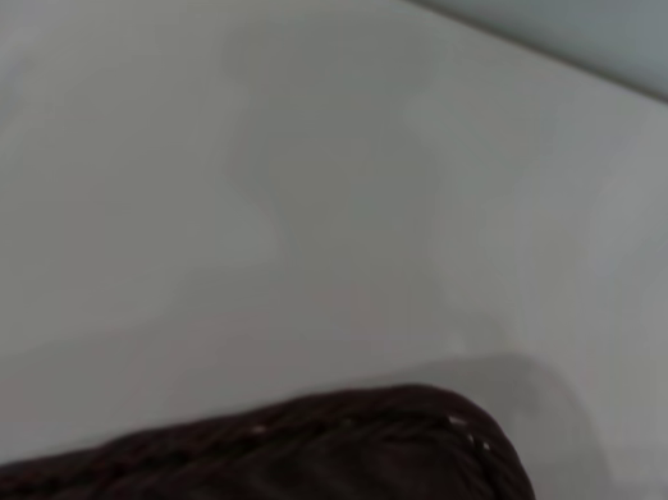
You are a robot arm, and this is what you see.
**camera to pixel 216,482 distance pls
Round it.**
It's about 13 inches away.

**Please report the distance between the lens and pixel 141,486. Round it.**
13 inches.

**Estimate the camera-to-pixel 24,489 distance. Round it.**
That's 13 inches.

